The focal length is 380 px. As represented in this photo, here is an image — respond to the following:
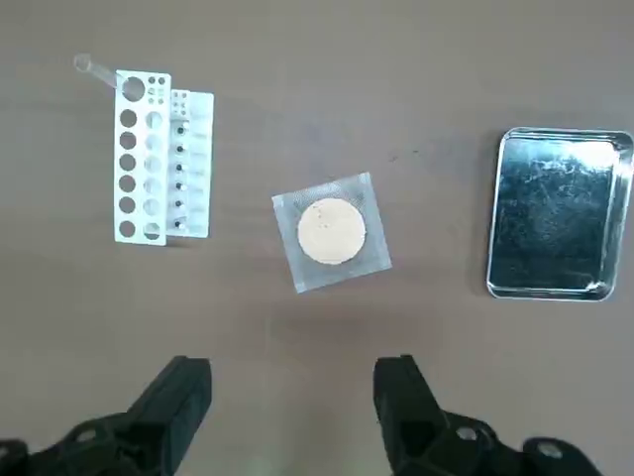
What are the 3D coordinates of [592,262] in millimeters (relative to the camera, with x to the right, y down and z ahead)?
(436, 32, 607)

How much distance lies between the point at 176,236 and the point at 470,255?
18.40 inches

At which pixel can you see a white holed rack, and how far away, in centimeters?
[159,160], 49.9 centimeters

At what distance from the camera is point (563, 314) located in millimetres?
623

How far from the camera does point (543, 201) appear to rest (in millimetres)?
595

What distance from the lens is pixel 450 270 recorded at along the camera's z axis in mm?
613

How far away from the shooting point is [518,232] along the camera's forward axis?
60.1 cm

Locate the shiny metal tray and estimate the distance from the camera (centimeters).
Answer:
[560,212], 59.8 centimeters

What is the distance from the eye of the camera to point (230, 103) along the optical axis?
1.899 ft

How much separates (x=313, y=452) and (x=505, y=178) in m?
0.557

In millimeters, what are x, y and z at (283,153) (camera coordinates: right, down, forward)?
(-56, -136, 589)

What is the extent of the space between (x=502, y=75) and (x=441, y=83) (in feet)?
0.304

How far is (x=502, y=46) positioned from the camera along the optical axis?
0.564 meters

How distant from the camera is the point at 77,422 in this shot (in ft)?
2.151

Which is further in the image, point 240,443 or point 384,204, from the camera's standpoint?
point 240,443

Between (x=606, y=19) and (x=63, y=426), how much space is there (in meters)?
1.082

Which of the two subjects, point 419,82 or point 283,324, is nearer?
point 419,82

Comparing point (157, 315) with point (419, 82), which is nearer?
point (419, 82)

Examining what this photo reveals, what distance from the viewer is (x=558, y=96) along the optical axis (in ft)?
1.881
